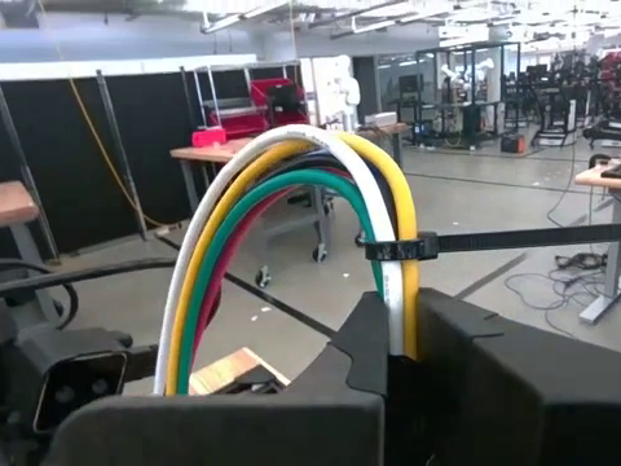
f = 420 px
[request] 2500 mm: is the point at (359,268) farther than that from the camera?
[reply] Yes.
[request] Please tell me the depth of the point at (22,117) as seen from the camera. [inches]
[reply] 155.3 in.
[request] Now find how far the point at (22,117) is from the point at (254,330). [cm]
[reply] 302.6 cm.
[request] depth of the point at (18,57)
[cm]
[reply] 433.5 cm.
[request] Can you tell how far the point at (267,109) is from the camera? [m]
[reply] 4.877 m.
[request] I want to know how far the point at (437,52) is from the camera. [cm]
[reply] 563.4 cm.
